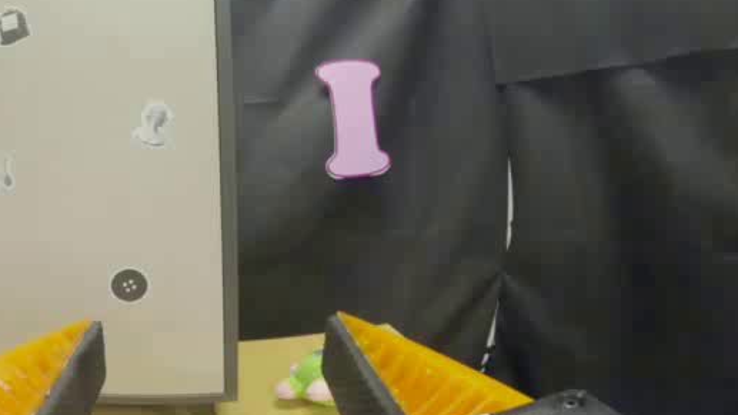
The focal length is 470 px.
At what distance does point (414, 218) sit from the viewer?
1.175 m

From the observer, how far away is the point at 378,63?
1.083 metres

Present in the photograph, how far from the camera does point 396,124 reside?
3.721 feet

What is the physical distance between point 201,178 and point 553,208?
0.847 metres

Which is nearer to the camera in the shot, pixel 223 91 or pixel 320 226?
pixel 223 91

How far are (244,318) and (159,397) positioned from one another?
0.622 m

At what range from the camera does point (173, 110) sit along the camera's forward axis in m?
0.410

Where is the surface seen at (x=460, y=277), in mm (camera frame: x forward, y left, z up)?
(1235, -260, -216)

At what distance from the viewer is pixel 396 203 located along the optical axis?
1.152 metres

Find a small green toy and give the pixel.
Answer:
[306,378]

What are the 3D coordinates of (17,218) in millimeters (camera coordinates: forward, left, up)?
(363, 350, -25)

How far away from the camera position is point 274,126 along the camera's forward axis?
1.018 meters

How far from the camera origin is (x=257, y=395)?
63.6 cm

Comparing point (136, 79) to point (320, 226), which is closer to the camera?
point (136, 79)

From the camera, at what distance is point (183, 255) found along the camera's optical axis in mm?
435

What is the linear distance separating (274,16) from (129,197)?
782mm

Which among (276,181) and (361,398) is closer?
(361,398)

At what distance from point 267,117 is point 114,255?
2.200 ft
